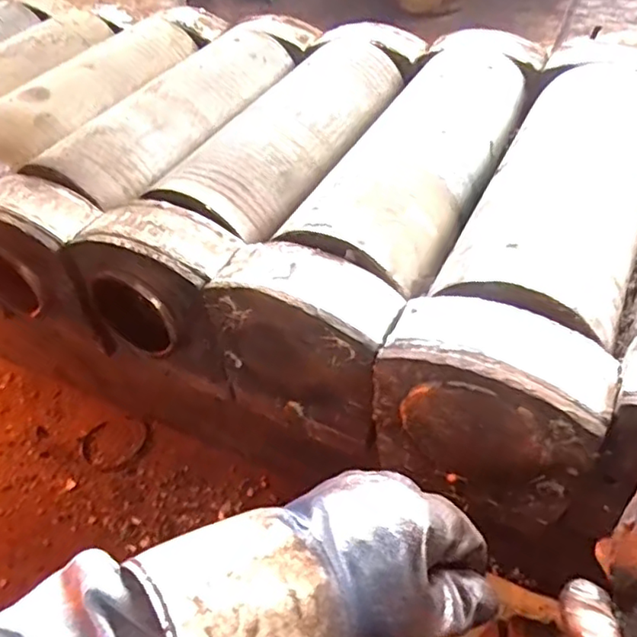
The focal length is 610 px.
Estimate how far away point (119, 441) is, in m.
0.93
